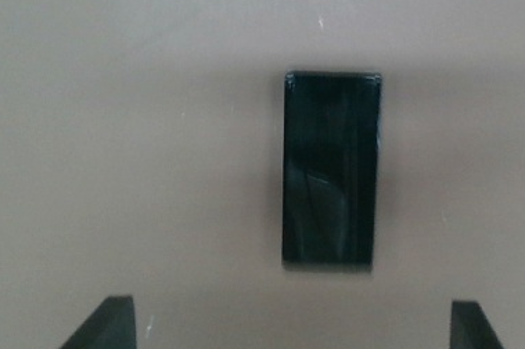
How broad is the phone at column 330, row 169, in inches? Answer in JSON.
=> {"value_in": 2.8}
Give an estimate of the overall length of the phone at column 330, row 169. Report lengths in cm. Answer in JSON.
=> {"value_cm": 15.3}
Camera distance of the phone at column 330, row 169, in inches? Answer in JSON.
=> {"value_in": 15.7}
